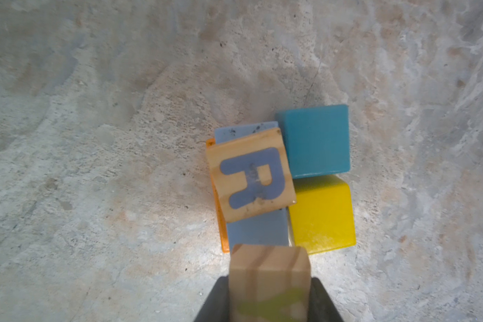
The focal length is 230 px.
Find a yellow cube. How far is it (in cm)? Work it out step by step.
Pixel: (320, 213)
Edge pixels: (290, 218), (352, 210)
Apparent size = √((352 - 290)² + (218 - 210)²) = 63 px
True size ≈ 3.0 cm
Distance = focal length × true size / apparent size = 230 × 3.0 / 63 = 11.0 cm
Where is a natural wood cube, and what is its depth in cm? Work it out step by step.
Pixel: (269, 271)
Edge pixels: (229, 292), (308, 295)
Apparent size = √((308 - 229)² + (295 - 292)²) = 79 px
True size ≈ 2.8 cm
Distance = focal length × true size / apparent size = 230 × 2.8 / 79 = 8.2 cm
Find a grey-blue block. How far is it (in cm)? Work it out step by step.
Pixel: (265, 229)
Edge pixels: (227, 232), (288, 226)
Apparent size = √((288 - 227)² + (232 - 226)²) = 61 px
True size ≈ 2.9 cm
Distance = focal length × true size / apparent size = 230 × 2.9 / 61 = 10.9 cm
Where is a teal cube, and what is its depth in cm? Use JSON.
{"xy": [316, 129], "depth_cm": 10.5}
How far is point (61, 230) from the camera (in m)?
0.133
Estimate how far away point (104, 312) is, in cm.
14.2
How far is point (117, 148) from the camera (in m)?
0.129
